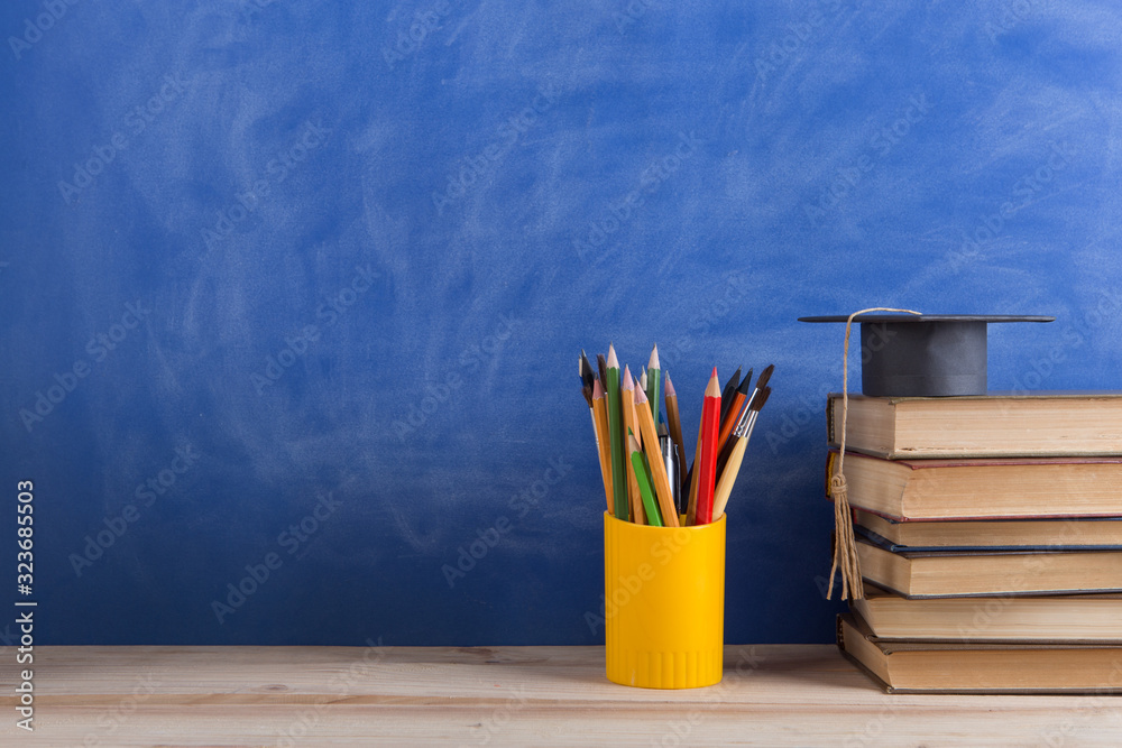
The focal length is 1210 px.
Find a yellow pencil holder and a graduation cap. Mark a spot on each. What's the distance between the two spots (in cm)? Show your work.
Yellow pencil holder: at (664, 603), depth ≈ 68.2 cm
Graduation cap: at (925, 353), depth ≈ 67.4 cm
Offset in the image plane ≈ 20.2 cm
Depth offset = 68.2 − 67.4 = 0.8 cm
Distance = √(offset in the image plane² + depth offset²) = √(20.2² + 0.8²) = 20.2 cm
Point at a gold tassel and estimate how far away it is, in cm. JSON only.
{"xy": [844, 490], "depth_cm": 69.9}
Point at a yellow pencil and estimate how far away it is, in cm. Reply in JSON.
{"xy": [634, 427], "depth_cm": 67.1}
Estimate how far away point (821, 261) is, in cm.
78.9
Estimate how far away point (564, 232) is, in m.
0.788
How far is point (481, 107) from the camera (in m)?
0.788
